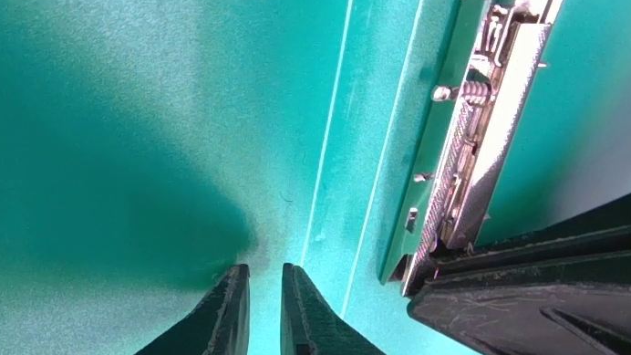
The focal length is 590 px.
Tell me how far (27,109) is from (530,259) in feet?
0.480

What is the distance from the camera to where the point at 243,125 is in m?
0.125

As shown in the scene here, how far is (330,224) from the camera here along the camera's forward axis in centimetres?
16.1

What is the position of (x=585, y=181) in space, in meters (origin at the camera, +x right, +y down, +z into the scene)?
(0.112, 0.002, 0.257)

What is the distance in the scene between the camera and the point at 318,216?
15.6 centimetres

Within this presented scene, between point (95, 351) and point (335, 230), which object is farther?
point (335, 230)

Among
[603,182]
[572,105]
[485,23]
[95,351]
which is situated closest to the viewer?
[95,351]

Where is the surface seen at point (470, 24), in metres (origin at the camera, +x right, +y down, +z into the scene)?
(0.037, -0.037, 0.151)

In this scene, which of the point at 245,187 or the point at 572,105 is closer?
the point at 245,187

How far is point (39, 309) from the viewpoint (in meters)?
0.114

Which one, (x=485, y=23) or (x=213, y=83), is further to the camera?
(x=485, y=23)

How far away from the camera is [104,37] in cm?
9.8

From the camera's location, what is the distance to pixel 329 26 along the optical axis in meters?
0.129

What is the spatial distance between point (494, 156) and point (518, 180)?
44 mm

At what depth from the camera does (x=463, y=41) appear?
0.502 feet

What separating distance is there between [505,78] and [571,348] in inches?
3.22

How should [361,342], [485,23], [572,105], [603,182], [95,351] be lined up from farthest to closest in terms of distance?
[603,182]
[572,105]
[485,23]
[95,351]
[361,342]

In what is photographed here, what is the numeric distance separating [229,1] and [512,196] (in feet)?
0.477

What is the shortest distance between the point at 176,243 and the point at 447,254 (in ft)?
0.309

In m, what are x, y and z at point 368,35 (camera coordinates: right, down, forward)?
(0.012, -0.032, 0.137)

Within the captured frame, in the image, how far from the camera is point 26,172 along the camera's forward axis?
99 millimetres

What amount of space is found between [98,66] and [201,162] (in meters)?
0.032

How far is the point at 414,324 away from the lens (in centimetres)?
22.1
